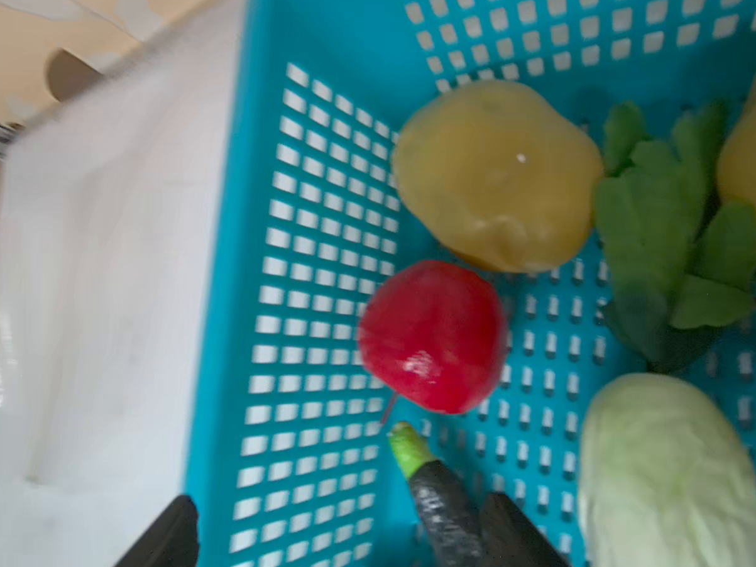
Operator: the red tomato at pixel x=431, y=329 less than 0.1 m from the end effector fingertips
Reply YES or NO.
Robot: YES
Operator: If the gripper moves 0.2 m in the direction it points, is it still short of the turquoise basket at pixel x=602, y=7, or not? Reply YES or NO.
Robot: NO
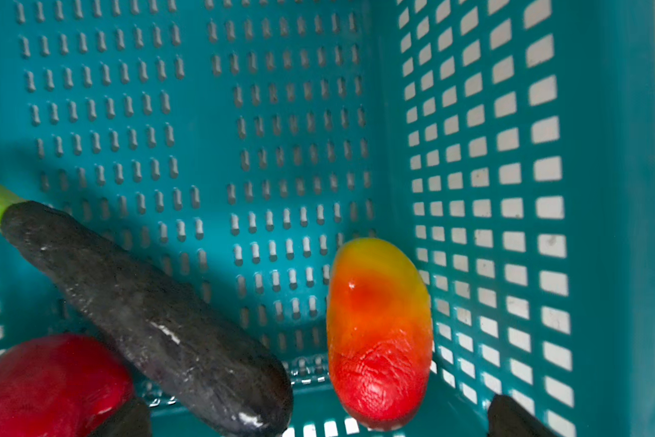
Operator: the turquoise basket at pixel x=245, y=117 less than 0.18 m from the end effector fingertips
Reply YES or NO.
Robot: YES
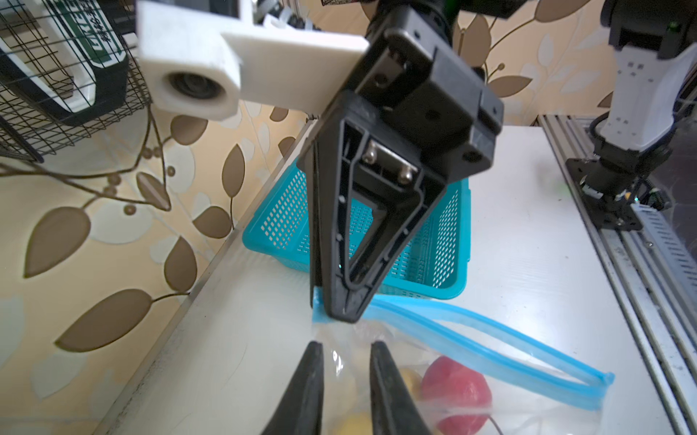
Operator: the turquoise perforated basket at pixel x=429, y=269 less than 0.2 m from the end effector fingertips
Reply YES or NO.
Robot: NO
